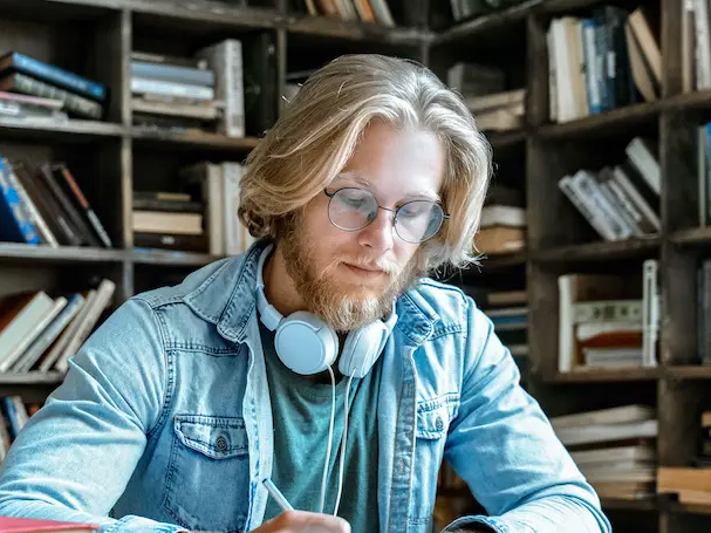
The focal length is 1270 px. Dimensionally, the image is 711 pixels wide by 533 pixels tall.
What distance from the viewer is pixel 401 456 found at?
189cm

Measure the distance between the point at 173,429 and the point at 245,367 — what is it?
0.48 ft

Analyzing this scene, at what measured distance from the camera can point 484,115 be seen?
160 inches

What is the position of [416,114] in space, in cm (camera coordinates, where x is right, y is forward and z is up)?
(9, 192, 23)

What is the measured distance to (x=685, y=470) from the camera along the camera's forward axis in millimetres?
3322

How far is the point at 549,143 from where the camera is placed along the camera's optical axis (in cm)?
387

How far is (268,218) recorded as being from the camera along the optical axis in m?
1.98

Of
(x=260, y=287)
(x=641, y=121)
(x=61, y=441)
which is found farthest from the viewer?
(x=641, y=121)

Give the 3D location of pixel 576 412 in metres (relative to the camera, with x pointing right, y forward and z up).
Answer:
(0.68, 3.89, -0.45)

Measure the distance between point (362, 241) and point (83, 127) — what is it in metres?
2.07

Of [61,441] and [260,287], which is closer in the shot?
[61,441]

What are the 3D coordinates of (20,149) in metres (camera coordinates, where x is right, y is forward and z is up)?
(-1.03, 3.88, 0.36)

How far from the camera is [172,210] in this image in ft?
12.7

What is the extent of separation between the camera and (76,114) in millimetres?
3789

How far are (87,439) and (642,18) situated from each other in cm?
243

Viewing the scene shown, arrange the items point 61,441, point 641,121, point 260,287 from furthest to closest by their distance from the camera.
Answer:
point 641,121 → point 260,287 → point 61,441

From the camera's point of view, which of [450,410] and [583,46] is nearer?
[450,410]

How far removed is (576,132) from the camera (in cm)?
374

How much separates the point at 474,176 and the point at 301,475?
552mm

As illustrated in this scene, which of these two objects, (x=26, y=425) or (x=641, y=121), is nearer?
(x=26, y=425)

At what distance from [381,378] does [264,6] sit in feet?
7.96

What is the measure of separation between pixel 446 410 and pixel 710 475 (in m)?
1.56

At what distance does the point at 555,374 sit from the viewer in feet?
12.4
